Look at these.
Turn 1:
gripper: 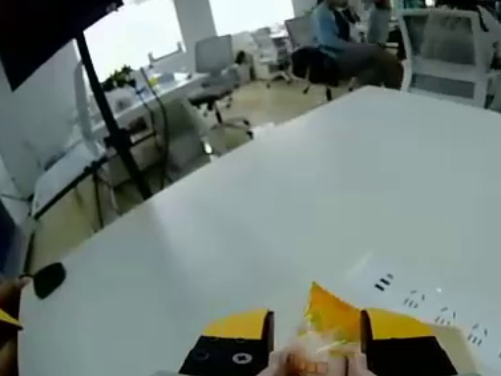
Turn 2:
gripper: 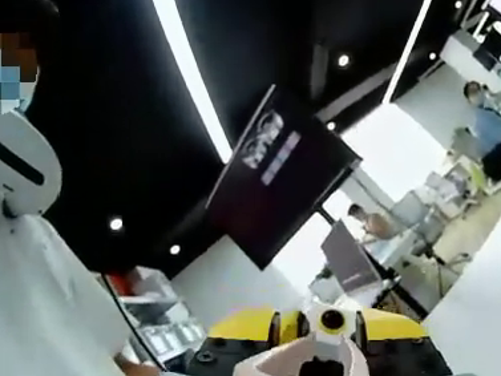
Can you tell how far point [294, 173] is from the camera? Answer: 0.85 meters
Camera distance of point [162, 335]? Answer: 2.10 meters
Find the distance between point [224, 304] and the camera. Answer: 4.41 meters
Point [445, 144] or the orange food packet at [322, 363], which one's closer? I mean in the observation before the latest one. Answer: The orange food packet at [322, 363]
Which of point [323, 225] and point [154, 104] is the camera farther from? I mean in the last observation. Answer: Point [323, 225]
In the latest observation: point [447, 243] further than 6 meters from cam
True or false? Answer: False
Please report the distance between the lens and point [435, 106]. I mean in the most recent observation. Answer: 4.88 meters
